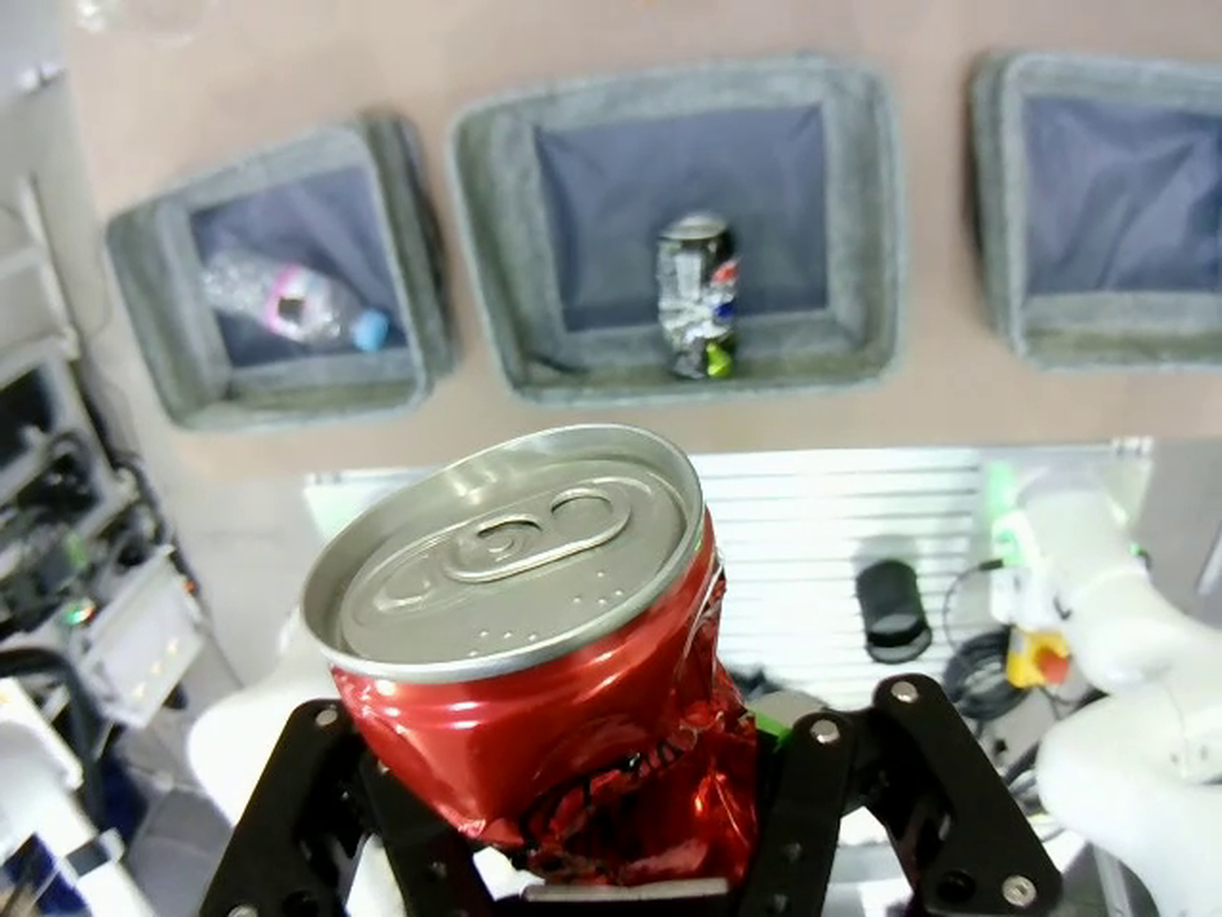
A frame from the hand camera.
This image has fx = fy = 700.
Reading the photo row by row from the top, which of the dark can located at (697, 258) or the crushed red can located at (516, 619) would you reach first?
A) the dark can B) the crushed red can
A
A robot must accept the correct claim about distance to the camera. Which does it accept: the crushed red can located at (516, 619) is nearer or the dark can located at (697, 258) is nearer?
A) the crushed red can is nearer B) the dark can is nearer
A
